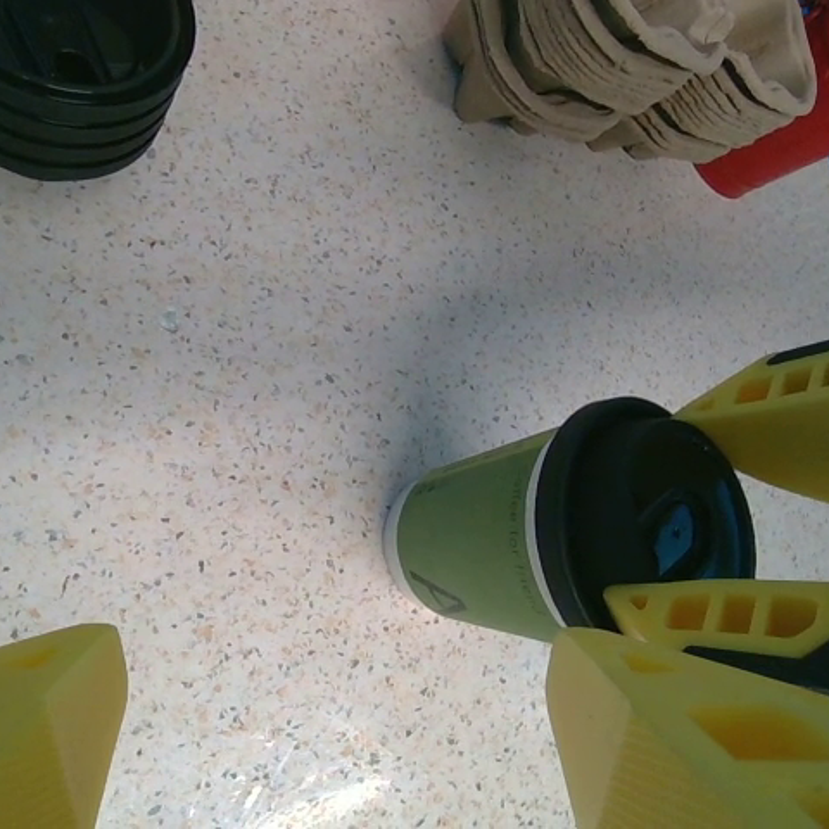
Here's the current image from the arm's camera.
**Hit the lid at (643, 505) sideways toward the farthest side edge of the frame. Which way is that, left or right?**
Left.

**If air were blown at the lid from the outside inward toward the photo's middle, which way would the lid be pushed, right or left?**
Left.

